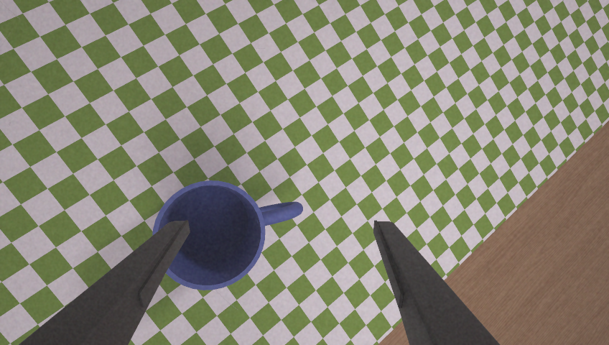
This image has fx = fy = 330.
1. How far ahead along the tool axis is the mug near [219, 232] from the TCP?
135 millimeters.
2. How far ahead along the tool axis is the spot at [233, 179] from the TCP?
161 millimeters.
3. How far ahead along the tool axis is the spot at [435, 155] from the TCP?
230 millimeters.
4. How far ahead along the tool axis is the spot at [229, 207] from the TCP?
147 millimeters.
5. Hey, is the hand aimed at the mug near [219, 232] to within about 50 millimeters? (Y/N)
N.
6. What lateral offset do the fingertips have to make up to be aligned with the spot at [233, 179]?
Left 56 millimeters.
